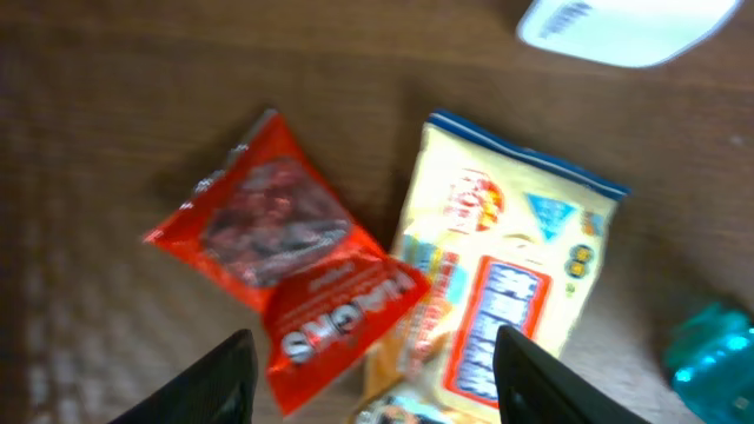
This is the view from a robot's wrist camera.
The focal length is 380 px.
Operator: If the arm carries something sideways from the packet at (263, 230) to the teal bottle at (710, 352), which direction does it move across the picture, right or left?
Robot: right
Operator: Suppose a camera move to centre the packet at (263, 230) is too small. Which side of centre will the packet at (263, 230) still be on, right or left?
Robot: left
